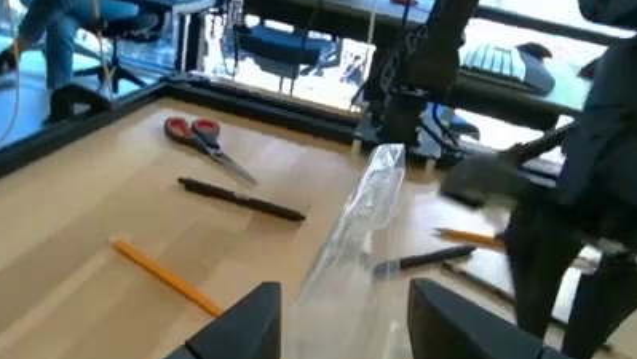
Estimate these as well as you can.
Query: Please tell me the depth of the surface at (47, 276) as seen from the camera. [centimeters]
Result: About 38.2 cm.
Query: How far is the surface at (297, 206) from where the picture was taken? [centimeters]
Result: Close to 57.3 cm.
Query: How far away does the surface at (142, 71) sit from the point where this was shot? [centimeters]
Result: Looks like 339.1 cm.
Query: Camera distance of the surface at (366, 126)? [centimeters]
Result: About 80.4 cm.
Query: Find the distance between the surface at (599, 168) and the camera. [centimeters]
Result: Looks like 30.2 cm.
Query: What's the depth to the surface at (399, 308)? [centimeters]
Result: Around 43.9 cm.
Query: Say the depth of the surface at (299, 230). [centimeters]
Result: Around 52.9 cm.
Query: Checking: how far is the surface at (47, 276) from the surface at (297, 206)? [centimeters]
Result: I get 27.0 cm.
